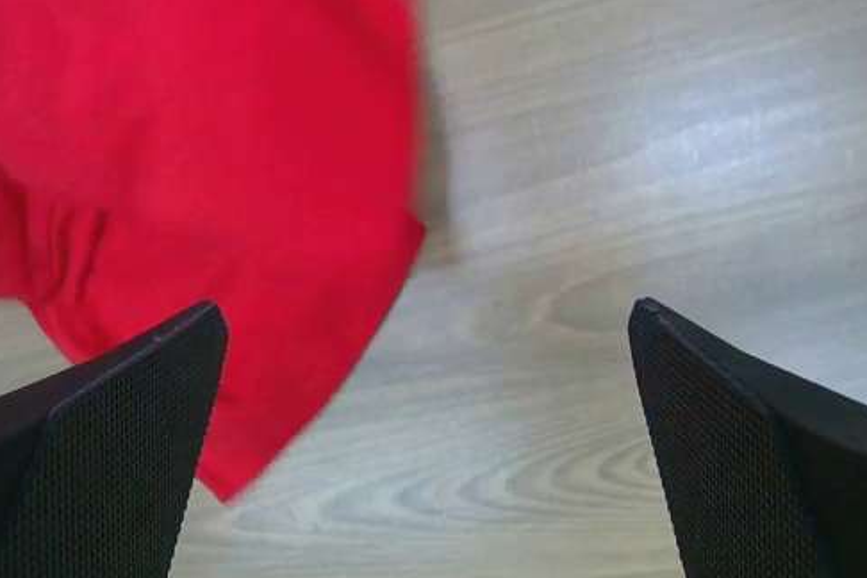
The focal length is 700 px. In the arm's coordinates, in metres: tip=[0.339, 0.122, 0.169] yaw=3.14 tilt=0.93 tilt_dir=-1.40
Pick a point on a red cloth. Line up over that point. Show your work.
Red cloth: pixel (147, 59)
Spot straight below the gripper: (518, 282)
Error right in the picture ≈ -0.162 m
Error up in the picture ≈ 0.102 m
Picture right, in the arm's axes = (cos(yaw), sin(yaw)) = (cos(3.14), sin(3.14)) = (-1.000, 0.002)
Picture up, in the arm's axes = (-sin(yaw), cos(yaw)) = (-0.002, -1.000)
Move = error right * picture right + error up * picture up = -0.162 * (-1.000, 0.002) + 0.102 * (-0.002, -1.000) = (0.162, -0.102) m
New position = tip + move = (0.339, 0.122) + (0.162, -0.102) = (0.501, 0.020) m
Distance to move = sqrt(0.162^2 + (-0.102)^2) = 0.191 m
Lined up before moving (within 0.02 m)? 0.191 >= 0.02, so no
